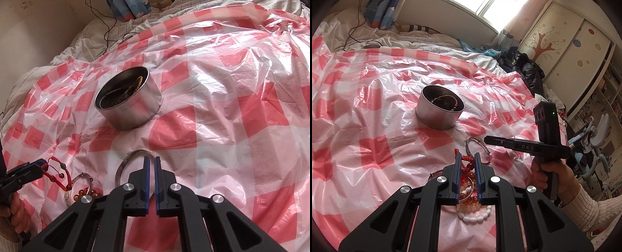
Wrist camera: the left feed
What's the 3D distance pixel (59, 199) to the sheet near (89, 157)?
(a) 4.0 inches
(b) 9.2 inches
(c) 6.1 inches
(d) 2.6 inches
a
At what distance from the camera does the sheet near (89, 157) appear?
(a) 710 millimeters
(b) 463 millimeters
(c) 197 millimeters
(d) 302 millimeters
c
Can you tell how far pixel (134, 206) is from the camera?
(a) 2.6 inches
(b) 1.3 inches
a
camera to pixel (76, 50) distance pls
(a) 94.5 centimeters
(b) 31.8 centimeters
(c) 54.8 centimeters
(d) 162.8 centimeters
c
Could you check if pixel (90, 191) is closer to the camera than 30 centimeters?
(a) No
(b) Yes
b
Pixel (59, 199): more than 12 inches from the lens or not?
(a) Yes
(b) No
b
